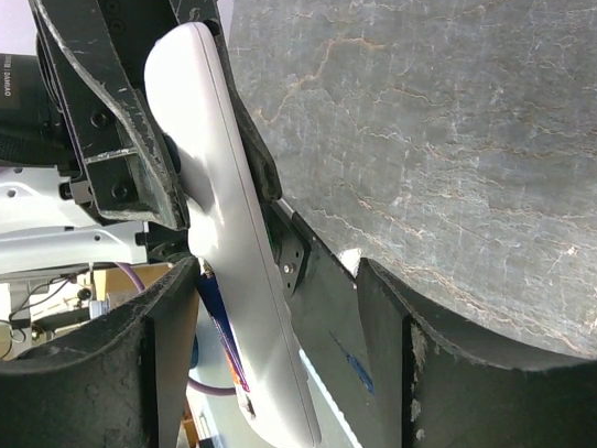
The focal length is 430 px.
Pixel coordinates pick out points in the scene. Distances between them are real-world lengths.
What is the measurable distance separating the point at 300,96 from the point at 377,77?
12.2 cm

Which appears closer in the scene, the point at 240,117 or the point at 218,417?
the point at 240,117

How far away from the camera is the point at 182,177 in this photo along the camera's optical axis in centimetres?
12.7

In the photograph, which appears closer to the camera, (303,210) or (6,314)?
(303,210)

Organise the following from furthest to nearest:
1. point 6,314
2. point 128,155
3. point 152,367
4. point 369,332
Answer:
point 6,314, point 128,155, point 369,332, point 152,367

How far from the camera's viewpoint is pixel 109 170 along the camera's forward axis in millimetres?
173

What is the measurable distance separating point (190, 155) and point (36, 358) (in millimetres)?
69

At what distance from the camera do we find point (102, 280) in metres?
0.894

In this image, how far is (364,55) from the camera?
0.348 metres

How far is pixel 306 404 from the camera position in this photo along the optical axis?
0.139 m

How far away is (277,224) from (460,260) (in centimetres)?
23.8

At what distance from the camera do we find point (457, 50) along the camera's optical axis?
0.268m

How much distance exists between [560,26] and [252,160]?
0.611ft

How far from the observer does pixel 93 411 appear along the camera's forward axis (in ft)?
0.202

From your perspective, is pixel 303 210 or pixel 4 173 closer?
pixel 4 173

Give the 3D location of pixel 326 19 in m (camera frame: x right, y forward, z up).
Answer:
(0.026, 0.391, 0.188)

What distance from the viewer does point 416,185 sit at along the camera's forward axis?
12.03 inches

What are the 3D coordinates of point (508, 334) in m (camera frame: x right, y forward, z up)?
(0.120, 0.250, -0.063)

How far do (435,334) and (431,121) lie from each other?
0.233 m

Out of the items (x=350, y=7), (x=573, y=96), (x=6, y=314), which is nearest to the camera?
(x=573, y=96)

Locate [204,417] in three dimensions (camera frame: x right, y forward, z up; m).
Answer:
(-0.177, 0.807, -0.364)

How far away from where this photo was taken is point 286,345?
0.438 feet

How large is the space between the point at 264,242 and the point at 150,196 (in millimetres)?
44
